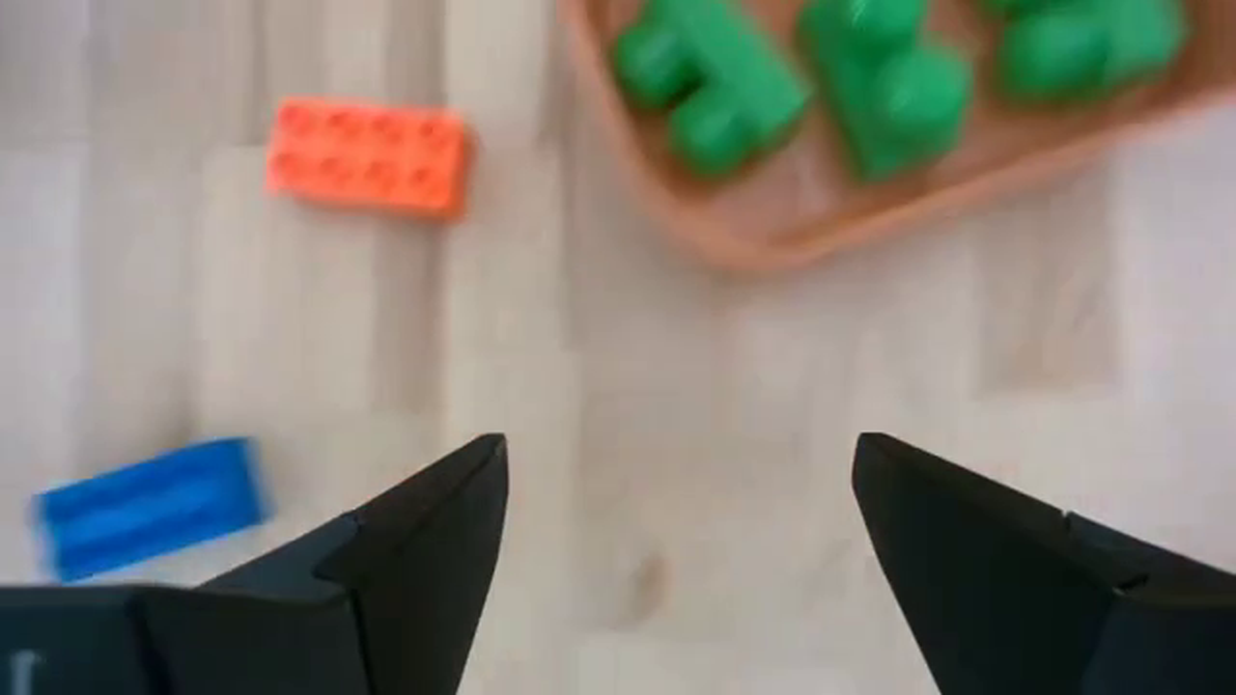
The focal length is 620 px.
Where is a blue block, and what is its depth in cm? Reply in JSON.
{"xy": [130, 514], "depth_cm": 21.0}
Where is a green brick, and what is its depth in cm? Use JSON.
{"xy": [898, 83], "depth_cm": 18.0}
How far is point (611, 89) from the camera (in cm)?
20.8
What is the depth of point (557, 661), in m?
0.214
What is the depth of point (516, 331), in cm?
22.3
